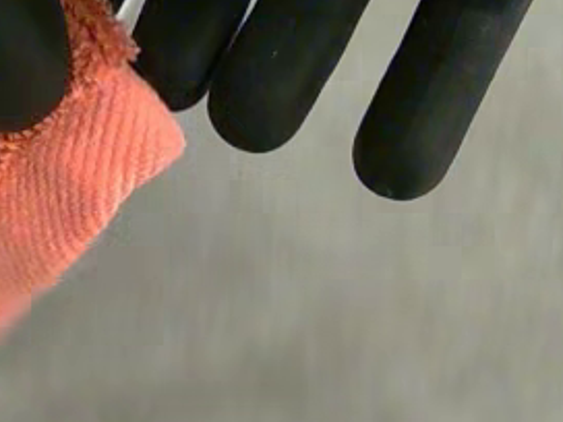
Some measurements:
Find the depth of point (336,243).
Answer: 0.872 meters, roughly.
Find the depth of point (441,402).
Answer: 1.007 meters, roughly.
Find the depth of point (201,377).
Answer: 1.033 meters, roughly.
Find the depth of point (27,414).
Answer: 1.131 meters, roughly.
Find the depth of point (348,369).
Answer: 0.991 meters, roughly.
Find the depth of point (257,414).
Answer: 1.065 meters, roughly.
